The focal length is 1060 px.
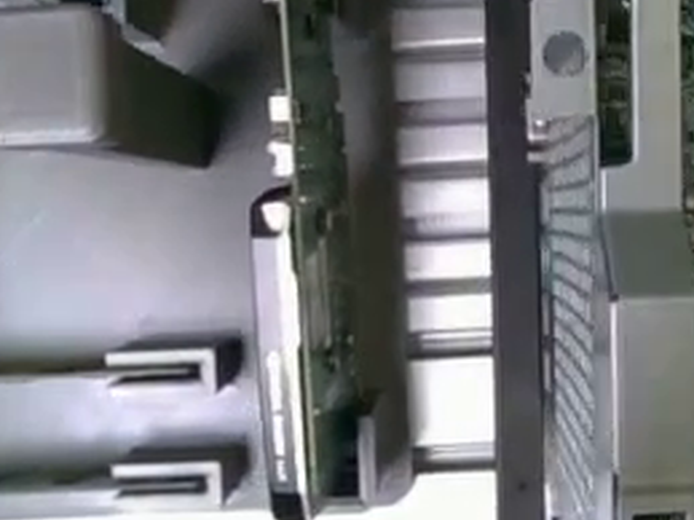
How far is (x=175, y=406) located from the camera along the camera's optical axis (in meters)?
0.36

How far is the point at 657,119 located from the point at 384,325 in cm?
17.4

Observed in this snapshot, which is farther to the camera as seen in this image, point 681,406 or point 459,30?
point 459,30

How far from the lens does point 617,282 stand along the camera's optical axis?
19.1cm

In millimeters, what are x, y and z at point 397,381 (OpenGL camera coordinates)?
(18, -42, -364)

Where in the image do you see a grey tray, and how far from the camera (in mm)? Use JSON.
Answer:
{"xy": [60, 127], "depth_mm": 223}

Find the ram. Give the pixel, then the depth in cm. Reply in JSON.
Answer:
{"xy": [140, 365], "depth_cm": 35.1}

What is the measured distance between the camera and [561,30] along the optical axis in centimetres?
20.3

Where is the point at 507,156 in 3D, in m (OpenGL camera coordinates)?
(0.053, 0.034, -0.342)

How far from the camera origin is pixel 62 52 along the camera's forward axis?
0.22m

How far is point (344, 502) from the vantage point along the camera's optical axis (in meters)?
0.32

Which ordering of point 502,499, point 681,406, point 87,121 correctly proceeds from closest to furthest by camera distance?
point 681,406, point 87,121, point 502,499

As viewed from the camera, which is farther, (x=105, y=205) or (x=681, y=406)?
(x=105, y=205)

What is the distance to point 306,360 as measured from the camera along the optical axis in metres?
0.28

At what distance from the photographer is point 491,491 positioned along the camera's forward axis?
363 millimetres

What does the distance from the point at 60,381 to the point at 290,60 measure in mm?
155

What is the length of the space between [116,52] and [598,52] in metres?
0.10

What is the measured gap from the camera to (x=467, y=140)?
359 mm

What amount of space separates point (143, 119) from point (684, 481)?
0.489ft
